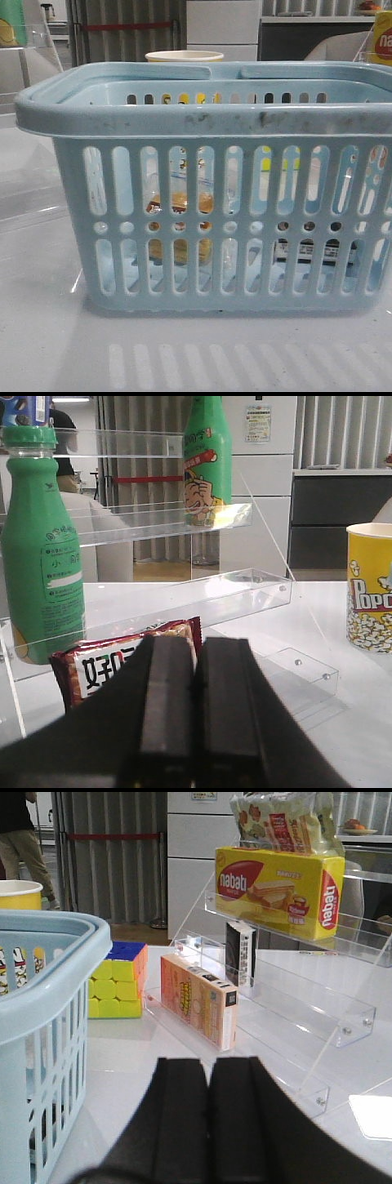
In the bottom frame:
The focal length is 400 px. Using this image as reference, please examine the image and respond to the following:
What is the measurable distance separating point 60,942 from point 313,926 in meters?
0.271

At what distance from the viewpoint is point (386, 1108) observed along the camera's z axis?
417 millimetres

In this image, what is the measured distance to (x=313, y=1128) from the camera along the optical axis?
8.0cm

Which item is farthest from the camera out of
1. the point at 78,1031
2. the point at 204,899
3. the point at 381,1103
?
the point at 204,899

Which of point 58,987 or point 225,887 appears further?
point 225,887

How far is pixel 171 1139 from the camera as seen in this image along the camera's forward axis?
80 mm

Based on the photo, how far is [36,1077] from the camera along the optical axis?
0.265 m

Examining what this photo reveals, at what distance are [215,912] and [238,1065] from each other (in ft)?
1.663

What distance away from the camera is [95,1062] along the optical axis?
483 millimetres

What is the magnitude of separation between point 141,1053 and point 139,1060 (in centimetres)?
1.5

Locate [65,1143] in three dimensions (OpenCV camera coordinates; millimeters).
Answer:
(-115, 137, 362)

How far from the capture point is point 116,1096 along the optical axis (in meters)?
0.424

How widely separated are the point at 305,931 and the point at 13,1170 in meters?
0.365

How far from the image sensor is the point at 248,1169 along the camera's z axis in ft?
0.245

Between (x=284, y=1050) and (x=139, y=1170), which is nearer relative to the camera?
(x=139, y=1170)

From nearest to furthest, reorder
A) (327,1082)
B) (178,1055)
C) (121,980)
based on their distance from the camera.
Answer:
(327,1082) < (178,1055) < (121,980)

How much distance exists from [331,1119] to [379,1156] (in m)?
0.055

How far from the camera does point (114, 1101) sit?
1.371 ft

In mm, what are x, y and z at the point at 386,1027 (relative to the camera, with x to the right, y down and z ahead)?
(271, 56, 576)

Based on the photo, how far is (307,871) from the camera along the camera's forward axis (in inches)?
17.33

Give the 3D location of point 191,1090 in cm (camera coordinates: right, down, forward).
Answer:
(-0.1, 2.4, 9.7)

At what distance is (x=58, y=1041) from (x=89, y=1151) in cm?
12.1

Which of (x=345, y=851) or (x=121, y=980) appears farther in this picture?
(x=121, y=980)
